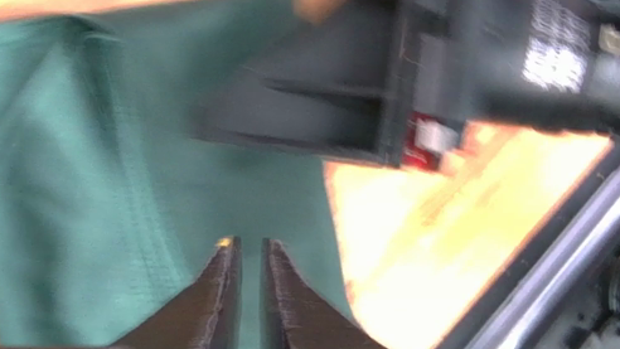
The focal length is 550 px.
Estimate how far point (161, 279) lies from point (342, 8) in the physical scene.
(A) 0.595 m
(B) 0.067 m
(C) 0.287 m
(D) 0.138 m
D
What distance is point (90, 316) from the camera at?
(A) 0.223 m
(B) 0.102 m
A
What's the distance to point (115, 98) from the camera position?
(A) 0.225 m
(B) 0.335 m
A
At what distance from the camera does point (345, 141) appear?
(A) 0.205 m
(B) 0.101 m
A
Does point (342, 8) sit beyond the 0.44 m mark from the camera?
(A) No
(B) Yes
A
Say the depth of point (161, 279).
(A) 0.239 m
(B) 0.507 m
A
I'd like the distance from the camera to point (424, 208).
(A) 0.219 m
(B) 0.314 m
B
